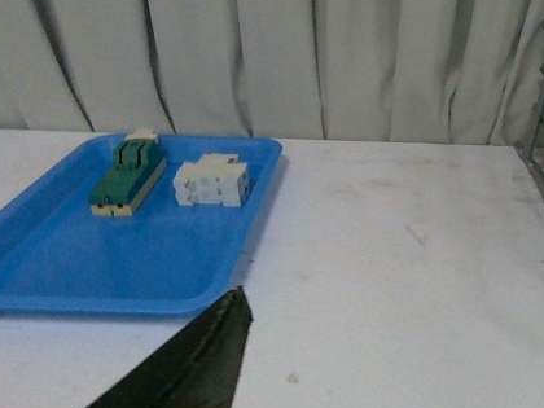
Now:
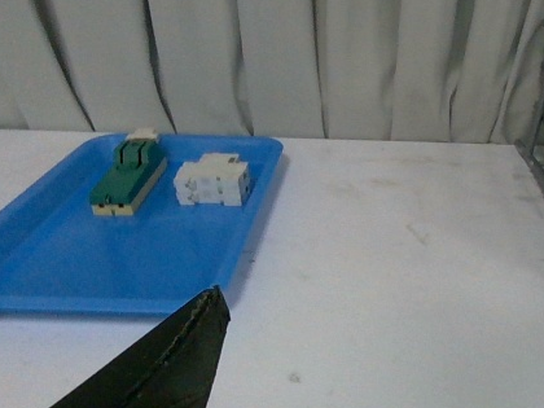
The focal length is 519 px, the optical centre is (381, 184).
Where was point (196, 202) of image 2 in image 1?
[195, 203]
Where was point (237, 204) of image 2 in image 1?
[236, 204]
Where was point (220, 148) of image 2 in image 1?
[220, 149]
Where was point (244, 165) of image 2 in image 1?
[243, 165]
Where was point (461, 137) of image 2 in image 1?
[460, 139]
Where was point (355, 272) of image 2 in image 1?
[354, 273]
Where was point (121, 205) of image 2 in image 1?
[120, 205]
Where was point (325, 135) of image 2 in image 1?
[324, 136]
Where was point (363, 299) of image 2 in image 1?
[361, 300]
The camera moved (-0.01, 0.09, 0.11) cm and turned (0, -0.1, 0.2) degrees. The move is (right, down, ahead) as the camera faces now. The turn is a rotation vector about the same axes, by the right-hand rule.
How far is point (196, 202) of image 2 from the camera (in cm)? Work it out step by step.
Same point in image 1: (195, 203)
Lens distortion: small
With the camera's turn undone = (195, 203) rotated by (0, 0.1, -0.2) degrees = (196, 204)
Parallax in y = 204 - 202 = 2 px, too small to triangulate
Depth ~ 60.8 cm
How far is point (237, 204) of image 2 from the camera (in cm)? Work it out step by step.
Same point in image 1: (236, 204)
Lens distortion: small
With the camera's turn undone = (236, 204) rotated by (0, 0.1, -0.2) degrees = (237, 204)
Parallax in x = 237 - 237 = 0 px, too small to triangulate
Depth ~ 60.9 cm
